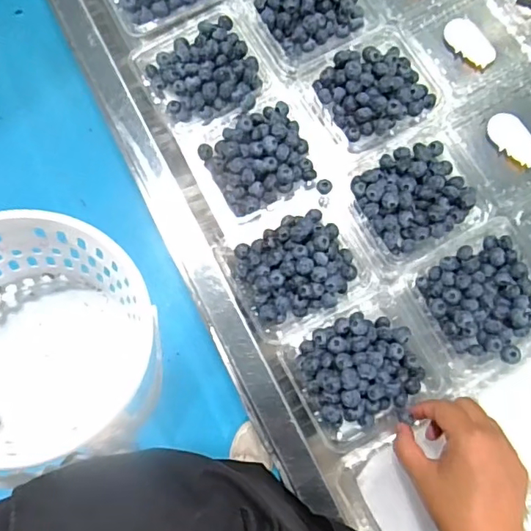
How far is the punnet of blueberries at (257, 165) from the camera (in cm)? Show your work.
Edge pixels: (211, 175), (299, 125)
Physical span ≈ 10.2 cm
Span in pixels = sqrt((299 - 211)^2 + (175 - 125)^2) = 101 px
Focal length ≈ 520 px
Depth = focal length * physical span / span in pixels = 520 * 10.2 / 101 = 52.5 cm
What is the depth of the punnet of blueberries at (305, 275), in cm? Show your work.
Edge pixels: (240, 309), (362, 249)
Physical span ≈ 12.9 cm
Span in pixels = sqrt((362 - 240)^2 + (309 - 249)^2) = 136 px
Depth = focal length * physical span / span in pixels = 520 * 12.9 / 136 = 49.3 cm
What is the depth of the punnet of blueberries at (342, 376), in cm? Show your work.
Edge pixels: (300, 404), (428, 332)
Physical span ≈ 13.5 cm
Span in pixels = sqrt((428 - 300)^2 + (404 - 332)^2) = 147 px
Depth = focal length * physical span / span in pixels = 520 * 13.5 / 147 = 47.8 cm
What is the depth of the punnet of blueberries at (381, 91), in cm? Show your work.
Edge pixels: (321, 118), (417, 71)
Physical span ≈ 10.9 cm
Span in pixels = sqrt((417 - 321)^2 + (118 - 71)^2) = 107 px
Depth = focal length * physical span / span in pixels = 520 * 10.9 / 107 = 53.0 cm
